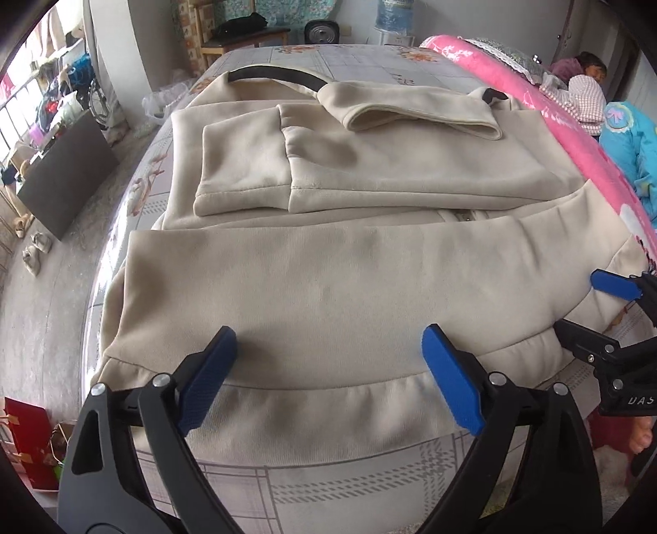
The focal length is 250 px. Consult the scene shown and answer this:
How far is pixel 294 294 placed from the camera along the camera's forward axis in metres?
0.13

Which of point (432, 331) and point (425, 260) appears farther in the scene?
point (425, 260)

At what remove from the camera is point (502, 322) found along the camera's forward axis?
0.12 m

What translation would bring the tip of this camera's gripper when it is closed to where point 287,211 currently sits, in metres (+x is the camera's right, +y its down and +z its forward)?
(-0.026, -0.065, 0.020)

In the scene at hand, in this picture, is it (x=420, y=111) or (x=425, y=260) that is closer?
(x=425, y=260)

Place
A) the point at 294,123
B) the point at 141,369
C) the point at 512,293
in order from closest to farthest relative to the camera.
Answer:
the point at 141,369 → the point at 512,293 → the point at 294,123

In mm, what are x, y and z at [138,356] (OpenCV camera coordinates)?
(-104, 51, 101)

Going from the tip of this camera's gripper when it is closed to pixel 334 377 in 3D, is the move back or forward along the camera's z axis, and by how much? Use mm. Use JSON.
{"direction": "back", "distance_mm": 19}

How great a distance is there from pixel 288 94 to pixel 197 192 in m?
0.16

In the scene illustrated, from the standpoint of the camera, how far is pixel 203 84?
0.31 metres

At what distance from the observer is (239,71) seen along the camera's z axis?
210mm

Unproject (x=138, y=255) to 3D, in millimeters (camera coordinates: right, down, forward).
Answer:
(-117, -4, 121)

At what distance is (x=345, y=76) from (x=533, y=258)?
35.1 cm

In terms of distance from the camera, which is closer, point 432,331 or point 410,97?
point 432,331

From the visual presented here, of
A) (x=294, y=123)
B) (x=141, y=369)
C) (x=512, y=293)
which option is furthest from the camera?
(x=294, y=123)

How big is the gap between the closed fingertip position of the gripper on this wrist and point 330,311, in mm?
11

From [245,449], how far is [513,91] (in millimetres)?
679

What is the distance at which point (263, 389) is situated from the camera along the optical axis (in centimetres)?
10.4

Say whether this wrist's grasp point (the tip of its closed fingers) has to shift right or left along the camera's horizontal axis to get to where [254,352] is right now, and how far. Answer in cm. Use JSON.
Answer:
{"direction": "left", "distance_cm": 3.6}

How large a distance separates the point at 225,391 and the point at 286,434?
0.04 m

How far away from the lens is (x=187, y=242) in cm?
13.3

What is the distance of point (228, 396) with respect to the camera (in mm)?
99

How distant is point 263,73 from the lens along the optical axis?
0.686 ft

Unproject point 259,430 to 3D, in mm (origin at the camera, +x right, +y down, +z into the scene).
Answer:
(-31, 75, 91)

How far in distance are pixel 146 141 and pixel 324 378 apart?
1577mm

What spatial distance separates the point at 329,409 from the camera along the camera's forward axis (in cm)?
10.2

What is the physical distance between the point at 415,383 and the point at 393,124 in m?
0.22
